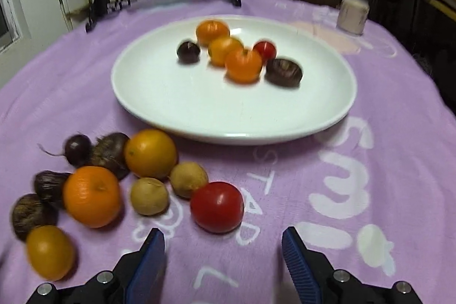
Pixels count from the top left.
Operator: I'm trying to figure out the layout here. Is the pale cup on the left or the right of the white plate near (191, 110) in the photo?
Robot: right
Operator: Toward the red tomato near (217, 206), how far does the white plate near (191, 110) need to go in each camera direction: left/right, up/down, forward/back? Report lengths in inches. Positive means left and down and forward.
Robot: (-1.0, 3.0, -2.9)
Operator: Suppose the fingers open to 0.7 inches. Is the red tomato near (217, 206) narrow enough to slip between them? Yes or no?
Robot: No
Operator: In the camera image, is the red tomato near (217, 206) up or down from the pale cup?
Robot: down
